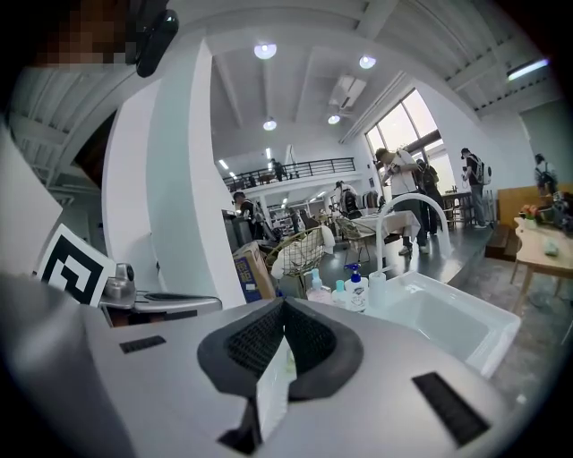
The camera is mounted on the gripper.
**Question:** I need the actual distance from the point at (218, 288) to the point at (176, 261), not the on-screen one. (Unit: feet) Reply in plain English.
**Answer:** Close to 0.5 ft.

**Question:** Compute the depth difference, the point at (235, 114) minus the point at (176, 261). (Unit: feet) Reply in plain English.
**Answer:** The point at (235, 114) is 10.4 ft farther back.

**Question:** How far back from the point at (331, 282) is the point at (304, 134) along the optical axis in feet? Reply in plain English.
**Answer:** Estimated 11.3 ft.

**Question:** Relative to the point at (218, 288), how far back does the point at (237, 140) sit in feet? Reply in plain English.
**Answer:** It's 13.3 ft deeper.

